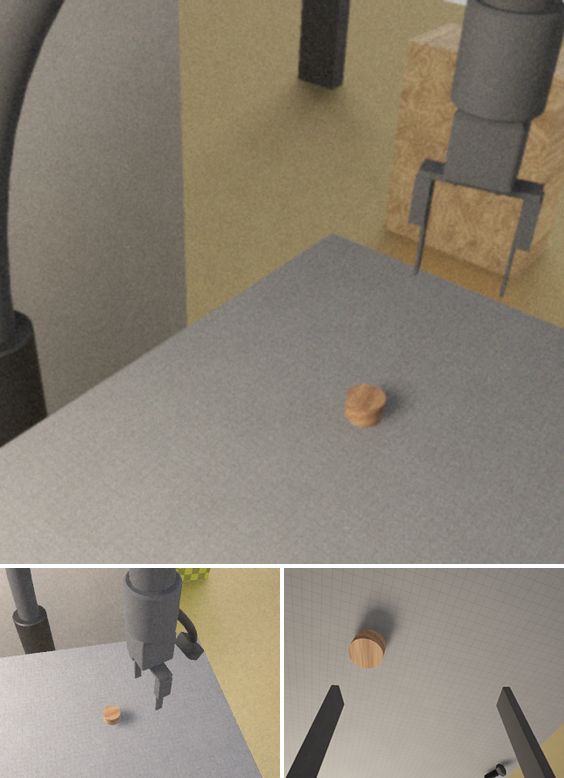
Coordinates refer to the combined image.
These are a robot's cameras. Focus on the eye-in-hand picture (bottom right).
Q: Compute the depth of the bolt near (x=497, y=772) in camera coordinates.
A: 0.380 m
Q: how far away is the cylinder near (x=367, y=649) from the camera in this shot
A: 0.217 m
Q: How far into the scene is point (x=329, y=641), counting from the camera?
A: 0.236 m
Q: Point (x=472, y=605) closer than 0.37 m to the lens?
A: yes
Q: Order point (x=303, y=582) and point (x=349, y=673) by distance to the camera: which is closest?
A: point (x=303, y=582)
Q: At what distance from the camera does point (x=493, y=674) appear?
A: 0.266 m
